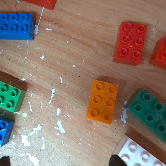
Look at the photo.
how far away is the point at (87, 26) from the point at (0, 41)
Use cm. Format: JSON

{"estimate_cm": 14.2}

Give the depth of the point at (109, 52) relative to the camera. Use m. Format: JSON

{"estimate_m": 0.218}

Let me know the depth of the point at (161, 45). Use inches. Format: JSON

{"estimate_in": 7.8}

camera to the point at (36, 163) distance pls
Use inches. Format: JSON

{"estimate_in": 7.8}

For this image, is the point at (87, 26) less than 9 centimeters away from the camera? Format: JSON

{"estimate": false}

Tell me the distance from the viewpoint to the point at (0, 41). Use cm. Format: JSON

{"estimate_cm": 22.1}

